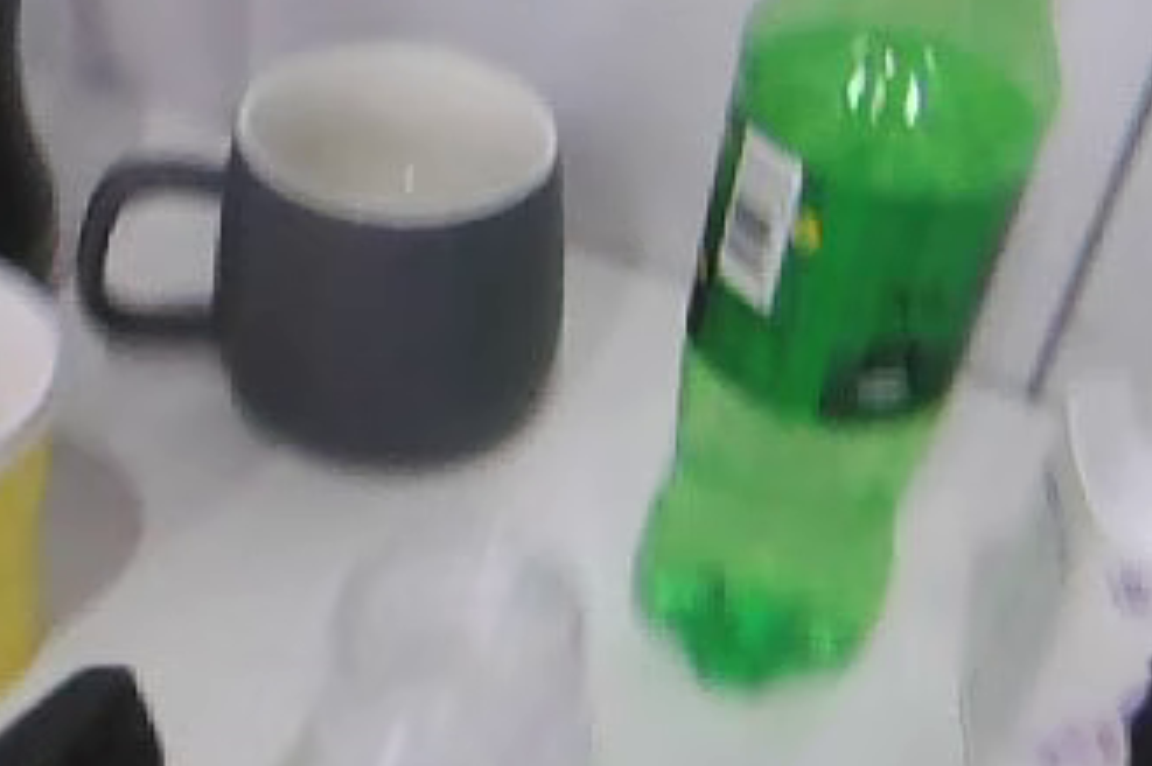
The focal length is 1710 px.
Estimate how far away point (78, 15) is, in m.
0.580
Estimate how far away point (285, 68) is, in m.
0.436
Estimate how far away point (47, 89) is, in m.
0.581
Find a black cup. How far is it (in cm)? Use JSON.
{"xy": [383, 309], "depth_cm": 40.3}
